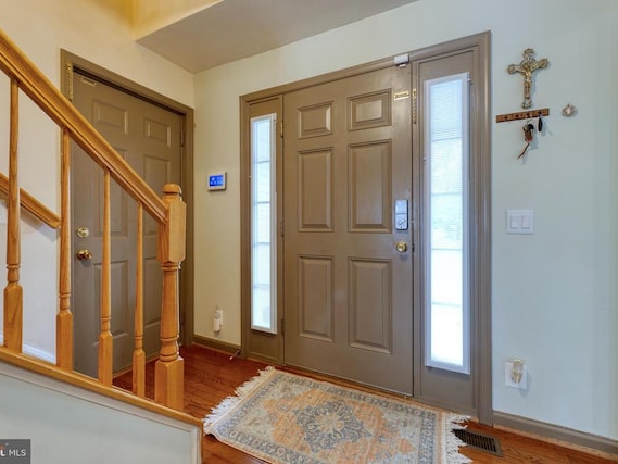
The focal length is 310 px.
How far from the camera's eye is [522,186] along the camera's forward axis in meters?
1.60

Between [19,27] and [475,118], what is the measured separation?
2438mm

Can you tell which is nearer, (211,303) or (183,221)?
(183,221)

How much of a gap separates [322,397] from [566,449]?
3.96 ft

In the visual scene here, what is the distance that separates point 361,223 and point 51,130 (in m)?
1.88

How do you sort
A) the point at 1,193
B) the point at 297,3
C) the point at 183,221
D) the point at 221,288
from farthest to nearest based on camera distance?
1. the point at 221,288
2. the point at 297,3
3. the point at 1,193
4. the point at 183,221

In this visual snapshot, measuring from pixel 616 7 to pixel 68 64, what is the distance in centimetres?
282

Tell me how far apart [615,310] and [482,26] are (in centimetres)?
154

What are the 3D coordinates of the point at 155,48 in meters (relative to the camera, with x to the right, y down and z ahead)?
(-1.12, -1.34, 2.23)

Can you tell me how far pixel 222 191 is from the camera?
8.17 ft

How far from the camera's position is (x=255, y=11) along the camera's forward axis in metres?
1.88

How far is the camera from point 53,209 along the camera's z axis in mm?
1732

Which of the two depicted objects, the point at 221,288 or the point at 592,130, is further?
the point at 221,288

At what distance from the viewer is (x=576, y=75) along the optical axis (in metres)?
1.50

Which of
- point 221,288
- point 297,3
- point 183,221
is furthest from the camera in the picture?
point 221,288

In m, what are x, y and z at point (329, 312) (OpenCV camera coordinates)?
(0.14, 0.55, 2.11)

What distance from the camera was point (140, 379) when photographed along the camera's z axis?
1047mm

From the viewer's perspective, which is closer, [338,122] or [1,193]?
[1,193]

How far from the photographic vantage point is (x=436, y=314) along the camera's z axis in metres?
1.81

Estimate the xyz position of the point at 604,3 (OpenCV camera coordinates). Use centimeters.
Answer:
(135, -105, 145)

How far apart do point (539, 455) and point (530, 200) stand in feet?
3.95

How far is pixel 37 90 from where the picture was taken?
2.65 ft

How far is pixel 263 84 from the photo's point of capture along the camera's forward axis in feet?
7.58
